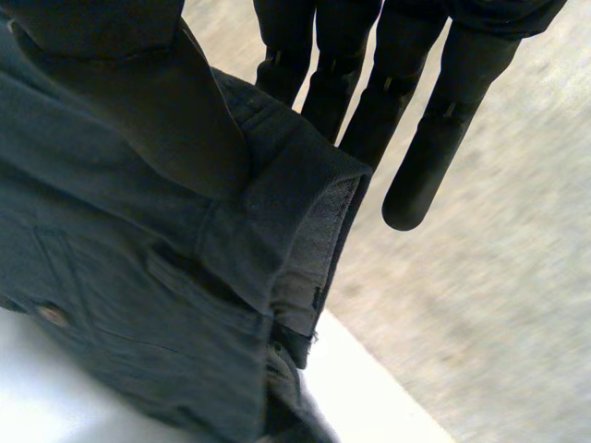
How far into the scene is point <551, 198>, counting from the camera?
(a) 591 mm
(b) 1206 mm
a
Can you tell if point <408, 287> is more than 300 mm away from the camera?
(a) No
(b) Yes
b
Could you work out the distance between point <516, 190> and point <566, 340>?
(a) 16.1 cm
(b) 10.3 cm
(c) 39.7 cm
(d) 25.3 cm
d
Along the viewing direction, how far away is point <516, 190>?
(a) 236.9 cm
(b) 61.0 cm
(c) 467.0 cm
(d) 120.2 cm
b
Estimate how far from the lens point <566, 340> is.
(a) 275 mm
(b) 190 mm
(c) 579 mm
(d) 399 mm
c
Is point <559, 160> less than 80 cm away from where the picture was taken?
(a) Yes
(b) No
a
